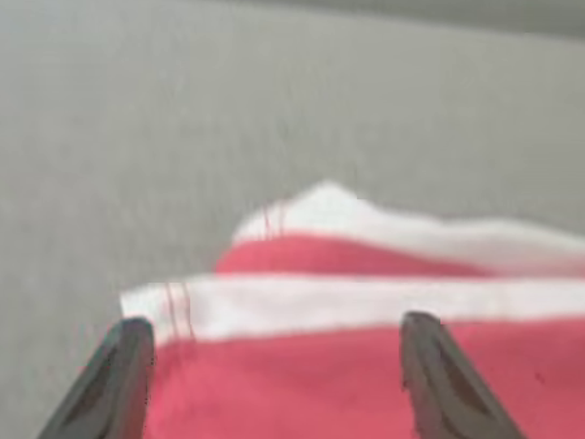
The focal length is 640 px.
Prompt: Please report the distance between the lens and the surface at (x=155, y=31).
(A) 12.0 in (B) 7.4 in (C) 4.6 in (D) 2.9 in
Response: (A)

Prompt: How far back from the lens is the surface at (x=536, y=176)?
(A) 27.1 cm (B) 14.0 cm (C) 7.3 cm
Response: (A)

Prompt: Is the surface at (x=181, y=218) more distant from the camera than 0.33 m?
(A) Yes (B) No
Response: (B)

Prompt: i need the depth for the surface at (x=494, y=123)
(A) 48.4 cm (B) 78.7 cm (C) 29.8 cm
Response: (C)

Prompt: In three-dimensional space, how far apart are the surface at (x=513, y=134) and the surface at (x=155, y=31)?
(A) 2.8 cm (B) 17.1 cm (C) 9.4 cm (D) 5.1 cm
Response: (B)

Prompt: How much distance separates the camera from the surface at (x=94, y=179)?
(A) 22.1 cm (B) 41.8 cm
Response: (A)

